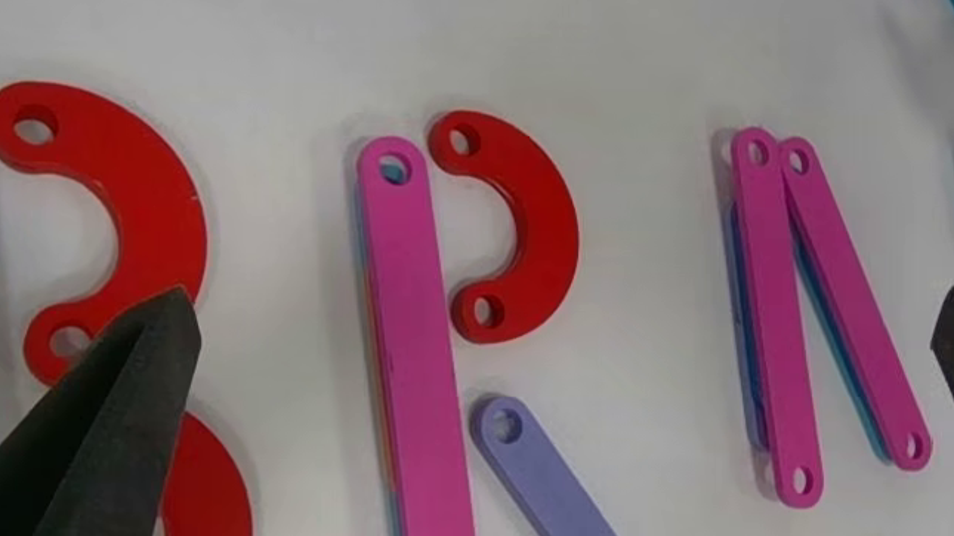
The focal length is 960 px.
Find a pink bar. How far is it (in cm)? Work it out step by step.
Position in the image: (397, 203)
Edge pixels: (381, 383), (453, 374)
Span in pixels = sqrt((453 - 381)**2 + (383 - 374)**2) = 73 px
Actual span ~ 2.0 cm
Depth = focal length * actual span / span in pixels = 960 * 2.0 / 73 = 26.3 cm
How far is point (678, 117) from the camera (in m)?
0.329
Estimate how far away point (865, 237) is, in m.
0.368
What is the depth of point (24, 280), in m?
0.223
